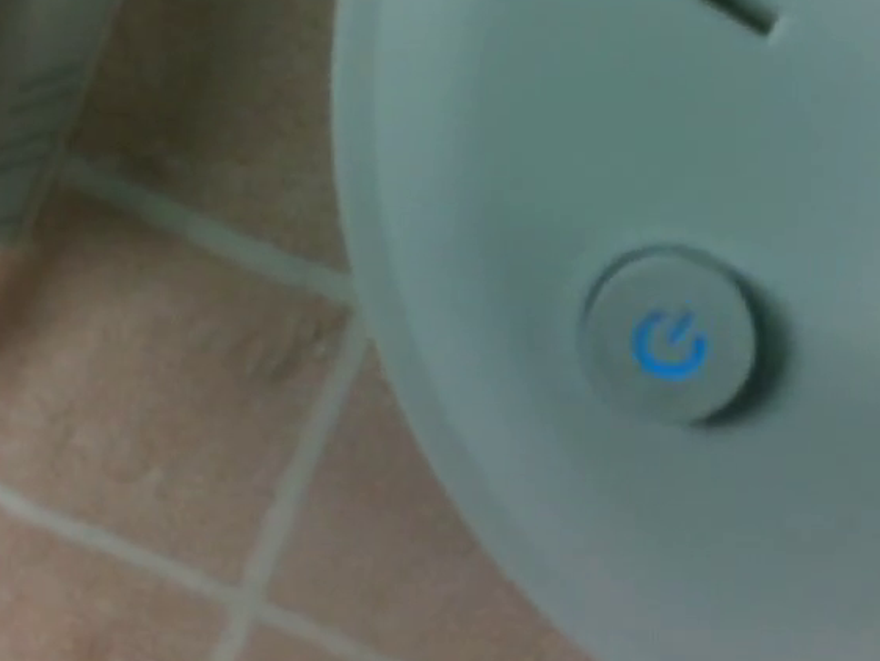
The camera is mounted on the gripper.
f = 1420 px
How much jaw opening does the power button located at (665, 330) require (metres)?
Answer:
0.015 meters
